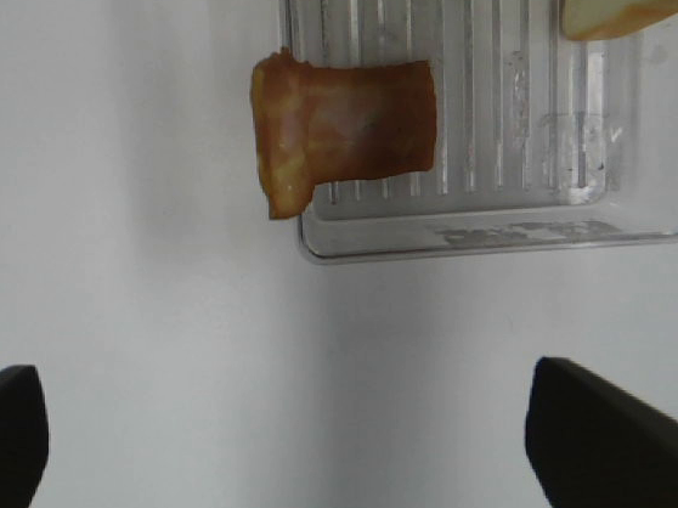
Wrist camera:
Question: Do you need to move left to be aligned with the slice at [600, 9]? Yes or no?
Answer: No

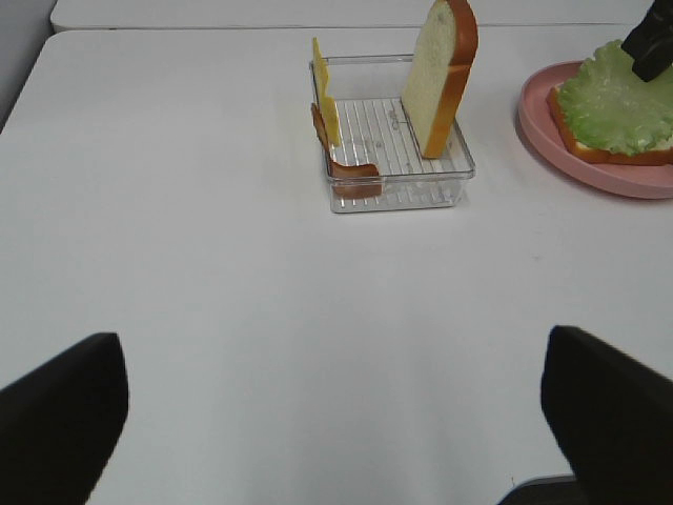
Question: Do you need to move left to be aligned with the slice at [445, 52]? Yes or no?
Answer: No

